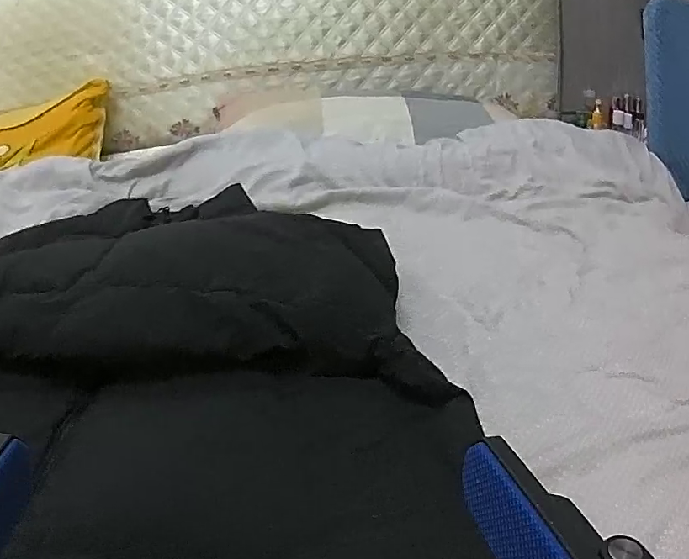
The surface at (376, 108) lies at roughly 987mm from the camera.
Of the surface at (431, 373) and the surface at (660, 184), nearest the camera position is the surface at (431, 373).
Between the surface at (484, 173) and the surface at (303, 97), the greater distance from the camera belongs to the surface at (303, 97).
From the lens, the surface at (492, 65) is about 1195mm away.
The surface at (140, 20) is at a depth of 1104mm.
